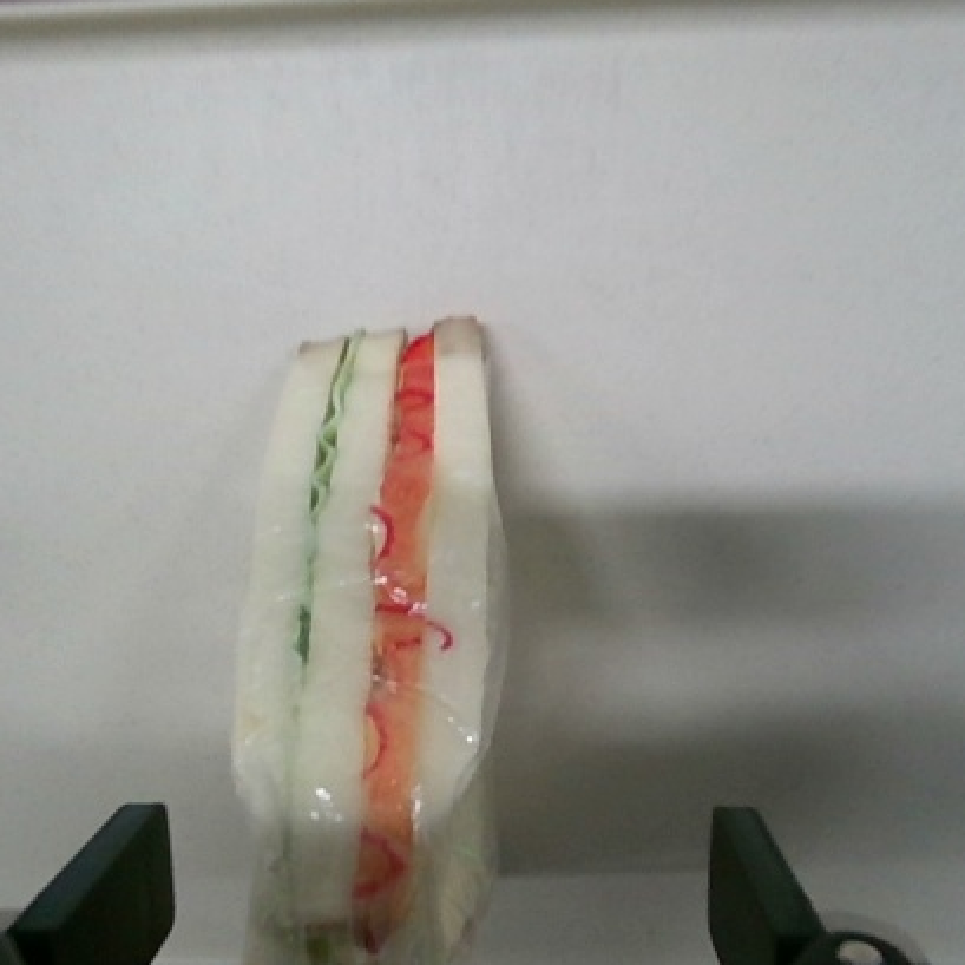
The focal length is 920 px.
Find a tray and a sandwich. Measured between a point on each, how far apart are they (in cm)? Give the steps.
Tray: pixel (888, 255), depth ≈ 22.2 cm
Sandwich: pixel (362, 678), depth ≈ 16.5 cm
Offset across the image ≈ 15.1 cm
Depth offset = 22.2 - 16.5 = 5.7 cm
Total distance = √(offset across the image² + depth offset²) = √(15.1² + 5.7²) = 16.1 cm
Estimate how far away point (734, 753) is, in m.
0.25
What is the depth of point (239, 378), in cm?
23.4
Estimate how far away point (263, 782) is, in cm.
15.6
